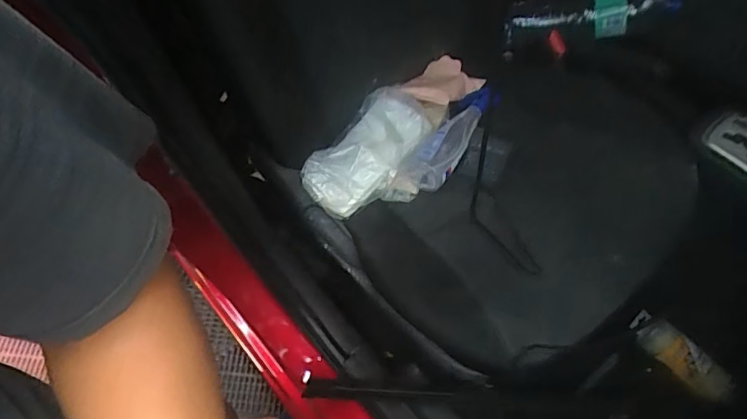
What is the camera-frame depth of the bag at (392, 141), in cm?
80.5
